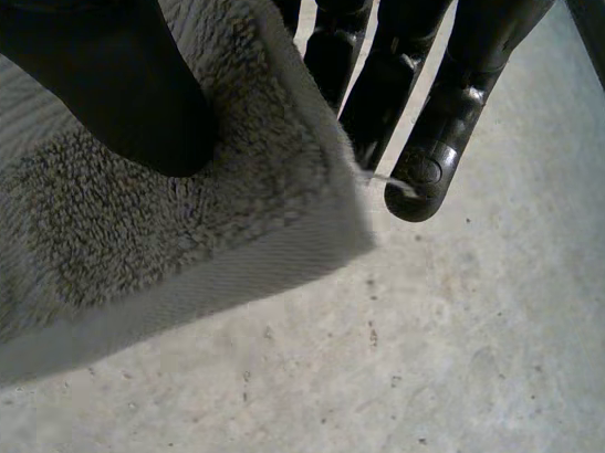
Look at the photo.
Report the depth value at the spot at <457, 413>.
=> approx. 724 millimetres
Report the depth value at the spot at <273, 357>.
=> approx. 580 millimetres
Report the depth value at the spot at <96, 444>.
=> approx. 462 millimetres
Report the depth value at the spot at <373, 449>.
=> approx. 632 millimetres
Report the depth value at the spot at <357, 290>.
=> approx. 665 millimetres
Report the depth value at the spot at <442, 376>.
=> approx. 721 millimetres
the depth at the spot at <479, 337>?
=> approx. 780 millimetres
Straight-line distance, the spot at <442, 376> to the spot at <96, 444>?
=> approx. 516 millimetres
